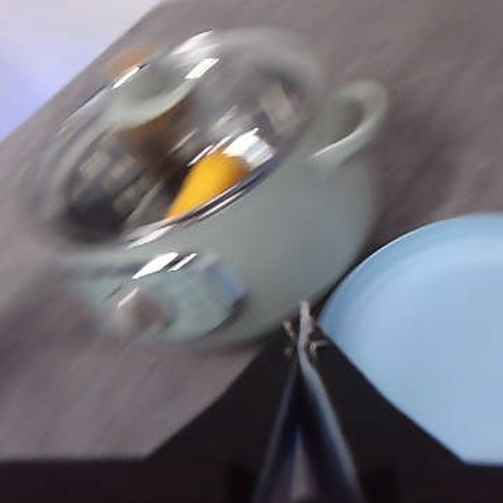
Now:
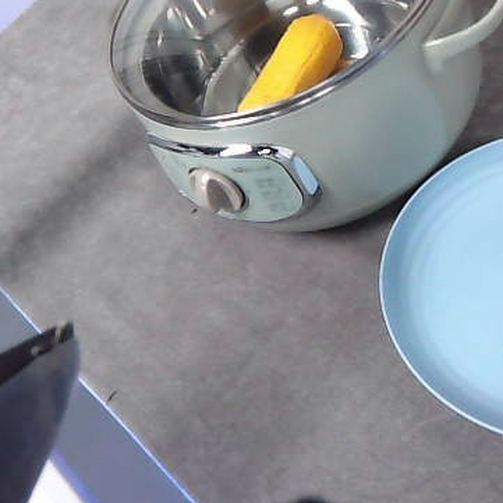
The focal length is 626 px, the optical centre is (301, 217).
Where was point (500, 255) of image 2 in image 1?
[420, 338]
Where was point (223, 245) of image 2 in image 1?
[153, 376]
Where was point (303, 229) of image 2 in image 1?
[228, 343]
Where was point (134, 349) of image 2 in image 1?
hidden
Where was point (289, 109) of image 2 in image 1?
[203, 215]
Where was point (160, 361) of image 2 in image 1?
out of view
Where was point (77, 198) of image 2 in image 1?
out of view
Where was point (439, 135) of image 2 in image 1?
[346, 236]
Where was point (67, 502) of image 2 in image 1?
out of view
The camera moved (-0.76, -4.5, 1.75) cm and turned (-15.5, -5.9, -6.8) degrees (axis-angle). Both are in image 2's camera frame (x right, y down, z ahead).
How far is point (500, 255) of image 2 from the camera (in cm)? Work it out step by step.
Match in image 1: (420, 338)
Lens distortion: small
Corrected for the turn = (420, 338) rotated by (15.5, 5.9, 6.8) degrees = (480, 185)
Shift in y = 185 − 255 = -70 px
Pixels from centre = 185 − 217 = -32 px
Depth = (focal length × move down − pixels from centre × move ahead) / shift = (626 × (-4.5) − (-32) × 1.75) / (-70) = (-2817 − (-56)) / (-70) = -2761 / (-70) = 39.4 cm
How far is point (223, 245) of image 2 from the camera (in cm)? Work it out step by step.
Match in image 1: (153, 376)
Lens distortion: small
Corrected for the turn = (153, 376) rotated by (15.5, 5.9, 6.8) degrees = (216, 188)
Shift in y = 188 − 245 = -57 px
Pixels from centre = 188 − 217 = -29 px
Depth = (focal length × move down − pixels from centre × move ahead) / shift = (626 × (-4.5) − (-29) × 1.75) / (-57) = (-2817 − (-50.75)) / (-57) = -2766.25 / (-57) = 48.5 cm
